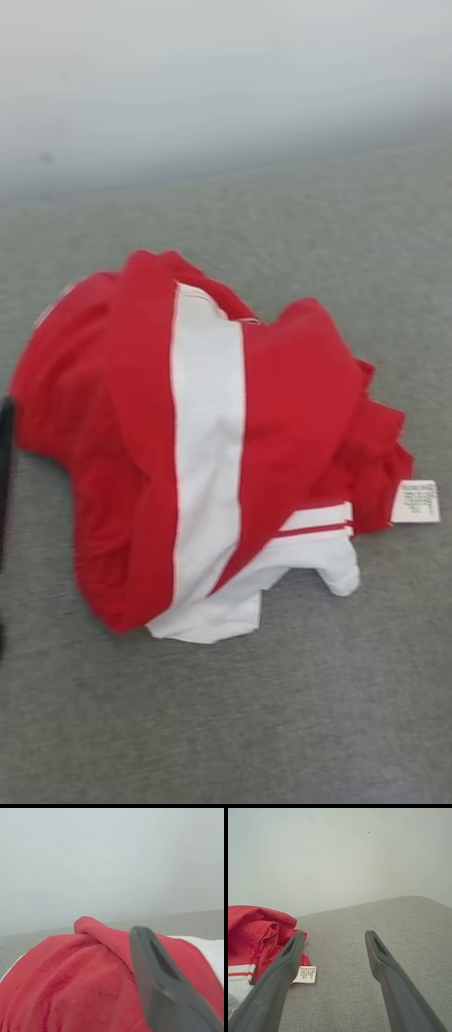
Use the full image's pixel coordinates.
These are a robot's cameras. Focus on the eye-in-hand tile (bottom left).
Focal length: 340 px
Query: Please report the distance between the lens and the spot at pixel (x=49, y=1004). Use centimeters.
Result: around 21.6 cm
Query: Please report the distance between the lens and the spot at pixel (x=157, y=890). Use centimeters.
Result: around 75.9 cm
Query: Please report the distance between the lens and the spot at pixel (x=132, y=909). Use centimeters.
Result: around 73.9 cm
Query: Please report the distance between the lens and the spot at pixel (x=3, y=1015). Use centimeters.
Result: around 22.6 cm
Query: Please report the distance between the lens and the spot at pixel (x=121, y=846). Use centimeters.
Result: around 64.8 cm
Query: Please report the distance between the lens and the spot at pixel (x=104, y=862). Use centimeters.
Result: around 64.0 cm
